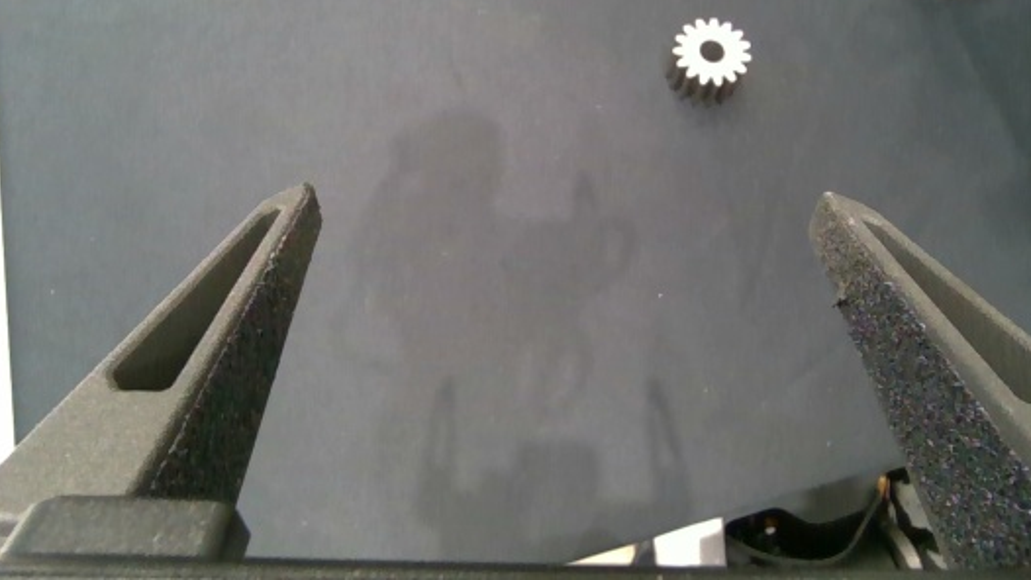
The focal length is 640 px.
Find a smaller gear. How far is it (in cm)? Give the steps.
Pixel: (712, 57)
Endpoints: (698, 100), (720, 23)
Apparent size = sqrt((720 - 698)^2 + (100 - 23)^2) = 80 px
Physical size ≈ 4.6 cm
Distance = focal length * physical size / apparent size = 640 * 4.6 / 80 = 36.8 cm
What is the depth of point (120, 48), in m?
0.398
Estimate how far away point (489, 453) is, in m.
0.326
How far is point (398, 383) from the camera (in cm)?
33.7
